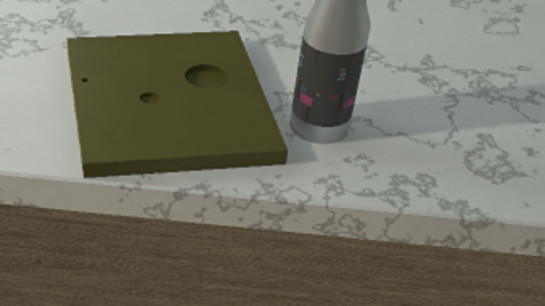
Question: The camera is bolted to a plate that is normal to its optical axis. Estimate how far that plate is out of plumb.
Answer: about 37 deg

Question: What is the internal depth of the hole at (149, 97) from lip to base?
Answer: about 0.4 cm

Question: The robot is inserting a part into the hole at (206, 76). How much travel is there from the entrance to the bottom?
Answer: about 0.5 cm

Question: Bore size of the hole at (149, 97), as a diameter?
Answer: about 1.5 cm

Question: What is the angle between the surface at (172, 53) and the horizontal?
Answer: about 0 deg

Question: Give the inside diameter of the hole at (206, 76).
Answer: about 3.4 cm

